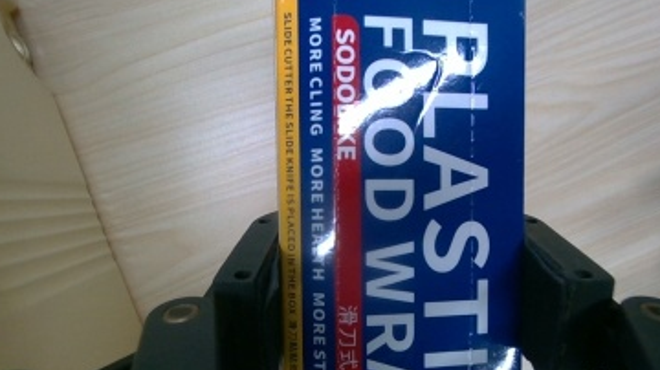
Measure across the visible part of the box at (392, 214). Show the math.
Physical size ~ 5.1 cm
Edge pixels: (281, 214), (521, 214)
Size in pixels = 521 - 281 = 240 px
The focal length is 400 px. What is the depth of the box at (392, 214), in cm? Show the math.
Depth = focal length * physical size / size in pixels = 400 * 5.1 / 240 = 8.5 cm
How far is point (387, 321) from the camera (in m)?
0.08
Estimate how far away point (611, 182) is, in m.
0.32
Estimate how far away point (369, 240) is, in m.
0.08
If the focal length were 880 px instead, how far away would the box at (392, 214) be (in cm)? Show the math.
Depth = focal length * physical size / size in pixels = 880 * 5.1 / 240 = 18.7 cm
